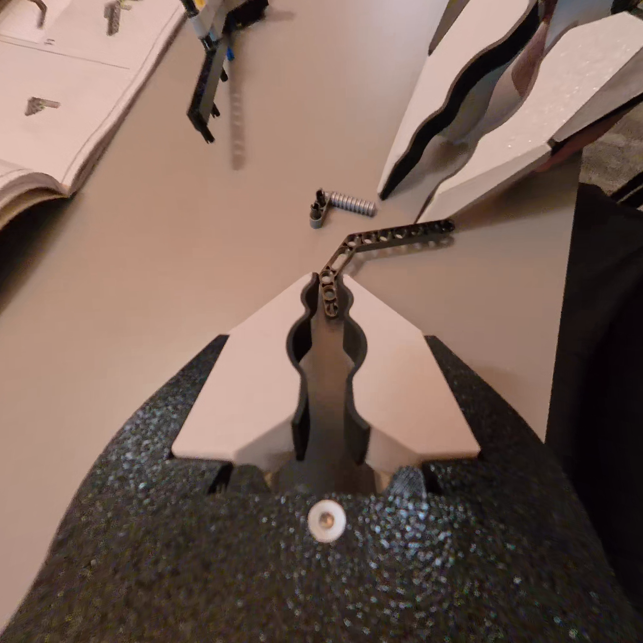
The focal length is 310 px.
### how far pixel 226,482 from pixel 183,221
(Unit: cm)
15.5

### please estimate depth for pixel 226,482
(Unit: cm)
6.3

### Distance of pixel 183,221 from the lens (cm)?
17.6

